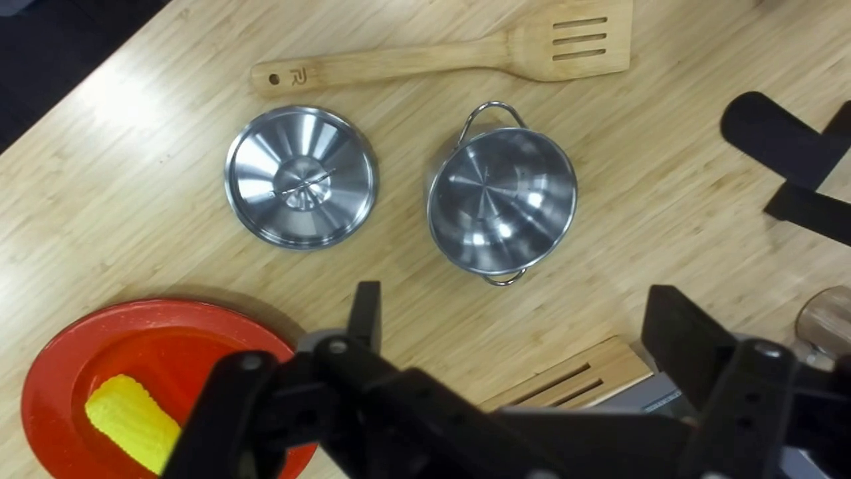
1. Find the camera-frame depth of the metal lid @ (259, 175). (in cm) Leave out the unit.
38.3
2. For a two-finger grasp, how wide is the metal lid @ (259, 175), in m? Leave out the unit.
0.119
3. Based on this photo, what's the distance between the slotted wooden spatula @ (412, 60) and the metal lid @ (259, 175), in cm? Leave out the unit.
14.8
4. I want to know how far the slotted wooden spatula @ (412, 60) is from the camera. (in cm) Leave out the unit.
36.4
